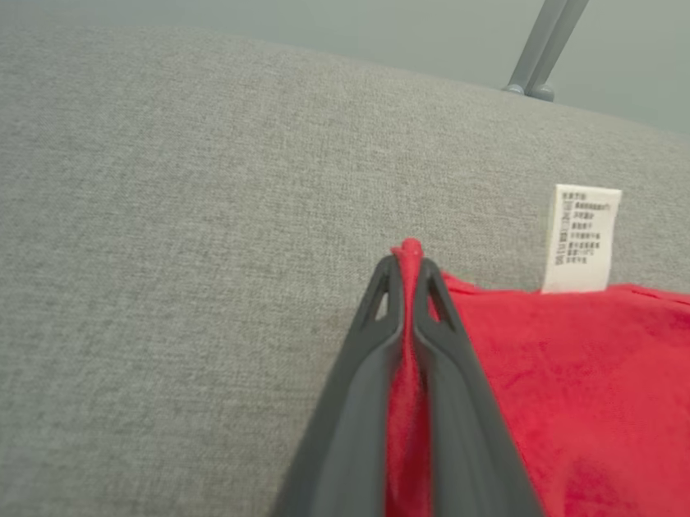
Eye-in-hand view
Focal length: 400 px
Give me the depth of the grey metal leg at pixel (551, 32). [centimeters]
About 50.3 centimeters.
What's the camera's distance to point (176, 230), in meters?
Approximately 0.140 meters.
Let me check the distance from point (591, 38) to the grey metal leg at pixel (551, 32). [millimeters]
The distance is about 63 millimeters.
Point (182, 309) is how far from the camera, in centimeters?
Around 12.2 centimeters.
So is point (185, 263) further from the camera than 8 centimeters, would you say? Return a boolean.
True
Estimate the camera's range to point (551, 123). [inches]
The camera is 9.5 inches from point (551, 123).
